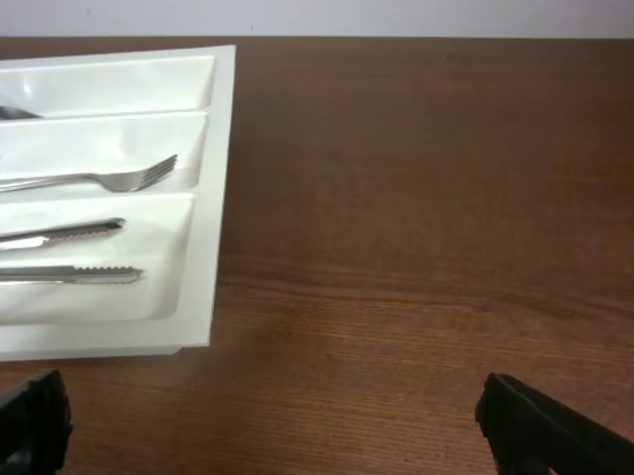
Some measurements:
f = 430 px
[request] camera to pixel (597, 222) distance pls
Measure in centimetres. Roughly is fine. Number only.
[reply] 33
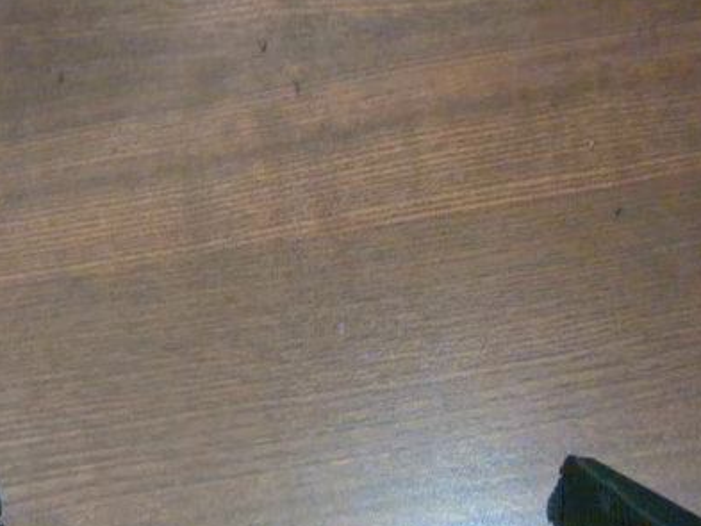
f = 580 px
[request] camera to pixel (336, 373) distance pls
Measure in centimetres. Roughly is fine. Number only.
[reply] 27
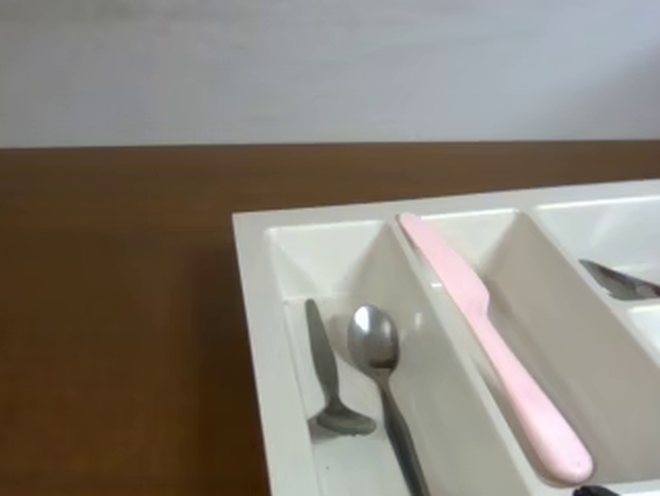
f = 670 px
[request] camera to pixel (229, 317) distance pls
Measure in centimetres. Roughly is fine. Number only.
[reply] 40
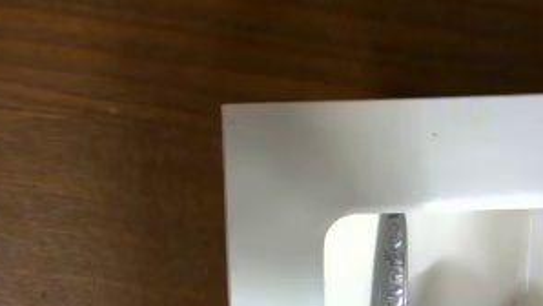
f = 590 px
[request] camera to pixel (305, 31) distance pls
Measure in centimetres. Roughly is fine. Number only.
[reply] 15
